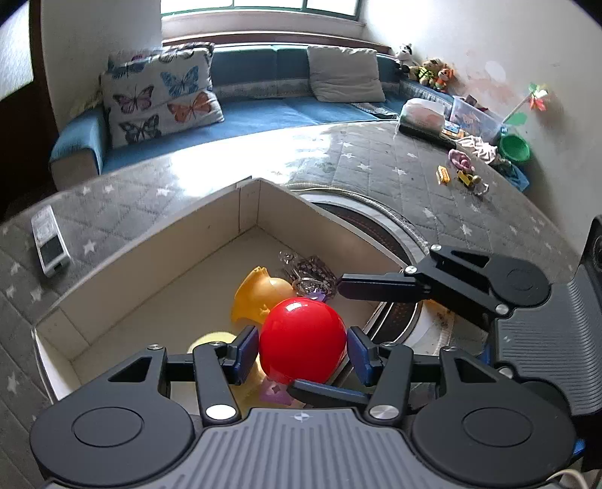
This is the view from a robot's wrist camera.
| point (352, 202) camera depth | 405 mm |
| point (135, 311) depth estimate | 240 mm |
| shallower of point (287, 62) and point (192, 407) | Point (192, 407) |
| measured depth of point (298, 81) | 1663 mm |
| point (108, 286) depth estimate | 200 mm |
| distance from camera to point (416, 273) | 161 mm |
